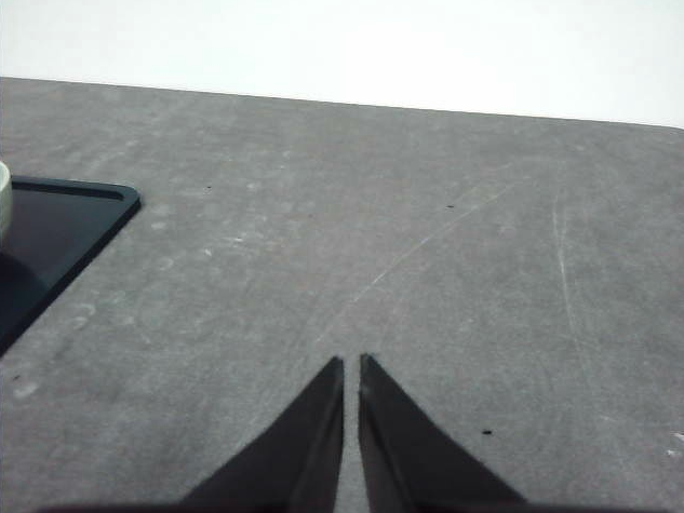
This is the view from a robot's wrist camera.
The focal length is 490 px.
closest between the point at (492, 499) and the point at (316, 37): The point at (492, 499).
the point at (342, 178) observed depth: 492 millimetres.
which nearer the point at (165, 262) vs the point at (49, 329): The point at (49, 329).
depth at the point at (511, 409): 263 millimetres.
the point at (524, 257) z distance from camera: 387 millimetres.
